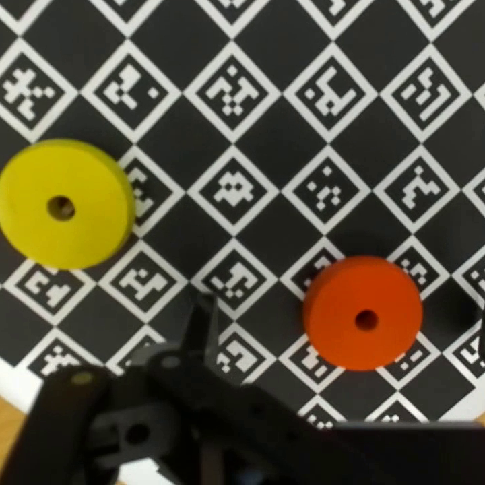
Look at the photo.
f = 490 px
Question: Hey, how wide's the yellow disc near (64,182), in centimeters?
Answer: I'd estimate 4 centimeters.

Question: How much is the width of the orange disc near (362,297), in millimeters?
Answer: Best guess: 37 millimeters.

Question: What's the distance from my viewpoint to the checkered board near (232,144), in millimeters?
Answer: About 143 millimeters.

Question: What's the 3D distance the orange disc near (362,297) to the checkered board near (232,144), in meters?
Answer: Around 0.06 meters, point to point.

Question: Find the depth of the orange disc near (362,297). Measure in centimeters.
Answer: It's 15 centimeters away.

